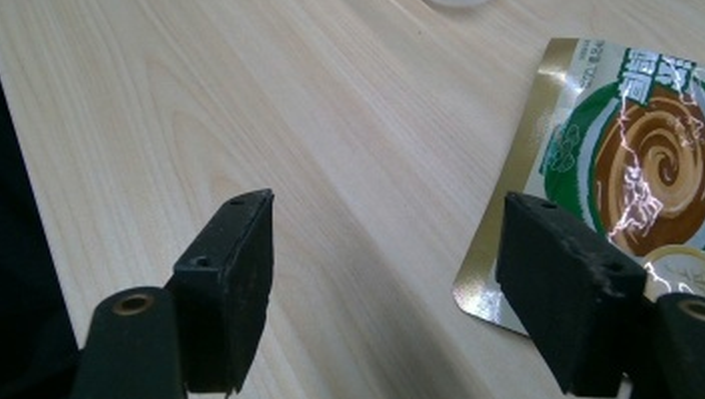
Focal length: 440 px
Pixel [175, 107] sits 194 mm from the camera.
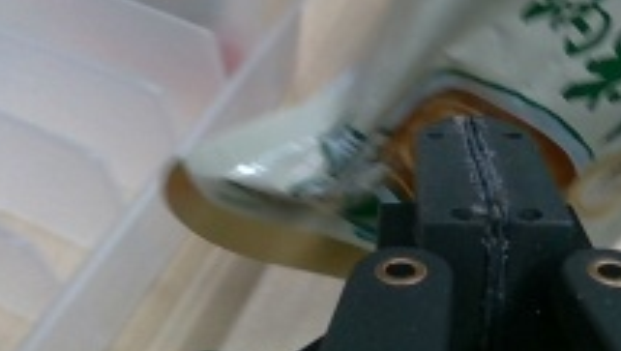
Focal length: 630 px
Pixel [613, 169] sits 147 mm from the camera.
